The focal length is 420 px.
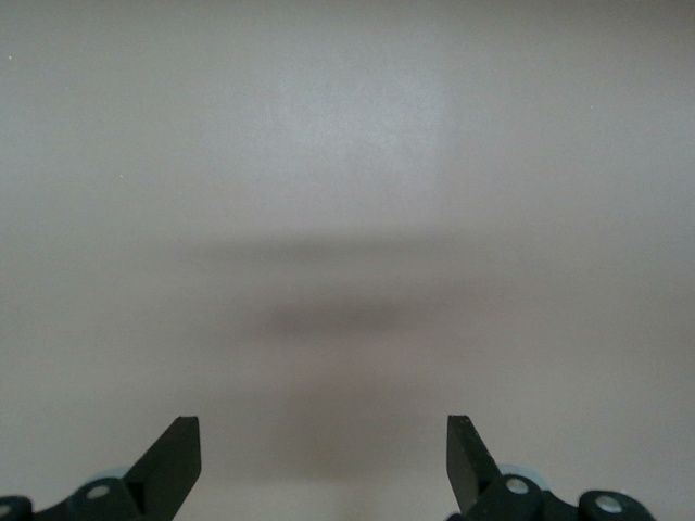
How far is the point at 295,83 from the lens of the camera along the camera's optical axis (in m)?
0.480

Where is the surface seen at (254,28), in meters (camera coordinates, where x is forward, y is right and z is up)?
(0.467, -0.108, 0.265)

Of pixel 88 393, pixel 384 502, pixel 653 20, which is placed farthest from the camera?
pixel 384 502

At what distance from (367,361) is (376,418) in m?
0.085

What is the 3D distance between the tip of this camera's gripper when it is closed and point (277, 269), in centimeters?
37.8

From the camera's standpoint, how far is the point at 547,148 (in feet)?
1.643

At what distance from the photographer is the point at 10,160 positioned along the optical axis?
0.493 meters

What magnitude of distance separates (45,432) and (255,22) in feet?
1.969

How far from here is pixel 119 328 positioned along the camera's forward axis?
542 millimetres

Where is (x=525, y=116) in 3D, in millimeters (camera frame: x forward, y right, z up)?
(493, 205, 175)

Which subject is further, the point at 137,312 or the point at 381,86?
the point at 137,312

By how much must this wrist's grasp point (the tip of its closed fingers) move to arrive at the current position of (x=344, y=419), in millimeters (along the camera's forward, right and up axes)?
(411, 2, -149)

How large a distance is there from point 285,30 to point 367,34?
0.304 feet

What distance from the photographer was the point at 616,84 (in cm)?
48.6

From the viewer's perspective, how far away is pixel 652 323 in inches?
21.77

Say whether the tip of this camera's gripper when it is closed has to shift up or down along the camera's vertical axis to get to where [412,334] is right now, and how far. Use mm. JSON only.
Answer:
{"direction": "down", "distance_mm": 29}

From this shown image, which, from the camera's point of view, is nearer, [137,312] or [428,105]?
[428,105]

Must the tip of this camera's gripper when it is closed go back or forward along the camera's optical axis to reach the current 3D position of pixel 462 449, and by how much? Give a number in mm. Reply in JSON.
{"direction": "back", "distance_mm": 37}

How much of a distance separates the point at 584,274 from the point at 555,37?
28.6 centimetres

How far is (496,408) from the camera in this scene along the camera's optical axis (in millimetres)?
575

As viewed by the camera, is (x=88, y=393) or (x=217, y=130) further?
(x=88, y=393)

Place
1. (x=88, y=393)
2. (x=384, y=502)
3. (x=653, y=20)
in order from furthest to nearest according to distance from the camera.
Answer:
(x=384, y=502), (x=88, y=393), (x=653, y=20)

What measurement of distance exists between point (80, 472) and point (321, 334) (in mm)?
398

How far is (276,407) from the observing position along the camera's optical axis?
570mm

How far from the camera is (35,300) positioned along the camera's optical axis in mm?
531

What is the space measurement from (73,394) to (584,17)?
2.582 feet

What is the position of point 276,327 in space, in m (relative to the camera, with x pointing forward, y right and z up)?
(0.545, -0.096, -0.080)
